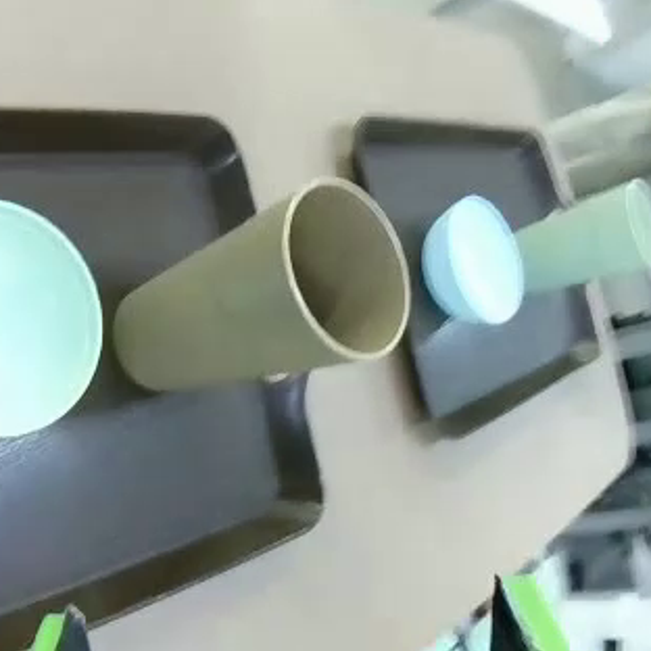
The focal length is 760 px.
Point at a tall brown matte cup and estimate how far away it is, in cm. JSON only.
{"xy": [228, 318], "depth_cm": 36.4}
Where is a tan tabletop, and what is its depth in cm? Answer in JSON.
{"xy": [437, 503], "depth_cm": 64.4}
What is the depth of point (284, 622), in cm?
50.7
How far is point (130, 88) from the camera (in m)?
0.507
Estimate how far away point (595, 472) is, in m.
0.865
